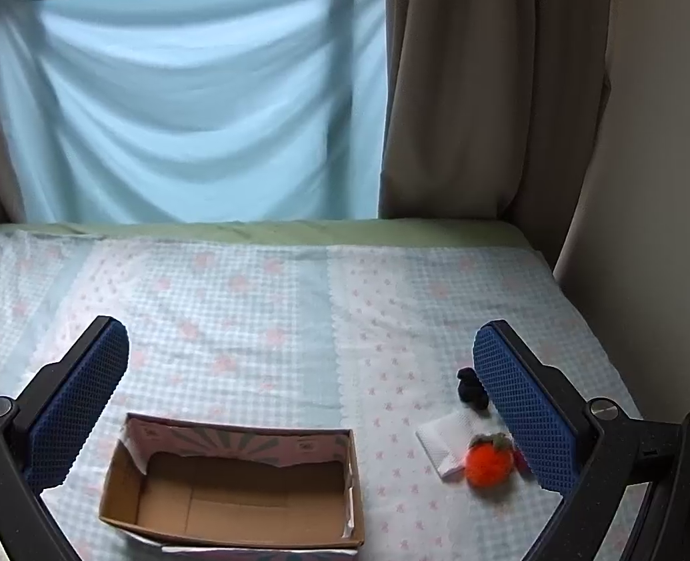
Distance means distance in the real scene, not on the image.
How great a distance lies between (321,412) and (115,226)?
2.482 feet

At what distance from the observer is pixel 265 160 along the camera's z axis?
1166 mm

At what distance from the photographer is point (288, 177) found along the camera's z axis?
3.989 ft

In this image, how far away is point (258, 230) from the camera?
1.02m

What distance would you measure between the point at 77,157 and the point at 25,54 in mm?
395

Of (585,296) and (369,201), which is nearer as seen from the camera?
(585,296)

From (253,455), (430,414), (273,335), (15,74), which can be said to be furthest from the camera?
(15,74)

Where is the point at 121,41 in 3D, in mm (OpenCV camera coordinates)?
(-620, -647, 874)

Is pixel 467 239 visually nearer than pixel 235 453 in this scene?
No

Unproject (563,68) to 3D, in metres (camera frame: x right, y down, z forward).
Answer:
(0.559, -0.488, 0.811)

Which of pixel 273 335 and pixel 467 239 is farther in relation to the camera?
pixel 467 239

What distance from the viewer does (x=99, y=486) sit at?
0.49 metres

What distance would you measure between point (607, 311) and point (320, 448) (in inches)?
31.97

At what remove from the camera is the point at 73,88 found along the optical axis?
0.93m

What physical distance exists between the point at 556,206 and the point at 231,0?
1057mm

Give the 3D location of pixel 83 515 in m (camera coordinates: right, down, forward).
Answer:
(-0.368, 0.378, 0.450)

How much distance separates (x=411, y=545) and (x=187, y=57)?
119.8 cm

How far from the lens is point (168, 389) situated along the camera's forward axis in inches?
25.87

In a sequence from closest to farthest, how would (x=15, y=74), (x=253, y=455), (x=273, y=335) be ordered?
1. (x=253, y=455)
2. (x=273, y=335)
3. (x=15, y=74)

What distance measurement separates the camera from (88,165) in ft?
3.63

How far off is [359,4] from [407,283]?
0.73m

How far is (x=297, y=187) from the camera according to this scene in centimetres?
124.8

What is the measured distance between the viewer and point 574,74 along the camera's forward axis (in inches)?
31.89
